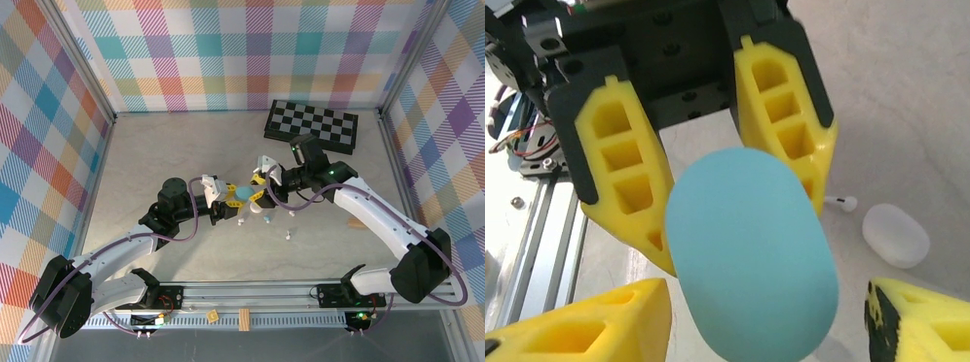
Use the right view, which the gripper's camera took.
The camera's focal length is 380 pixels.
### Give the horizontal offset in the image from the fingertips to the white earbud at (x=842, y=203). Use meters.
Roughly 0.074 m right.

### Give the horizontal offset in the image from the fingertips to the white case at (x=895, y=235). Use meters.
Roughly 0.111 m right.

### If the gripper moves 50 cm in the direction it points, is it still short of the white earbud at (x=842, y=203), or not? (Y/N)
N

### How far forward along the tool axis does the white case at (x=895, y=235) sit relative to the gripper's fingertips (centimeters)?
Close to 19.4 cm.

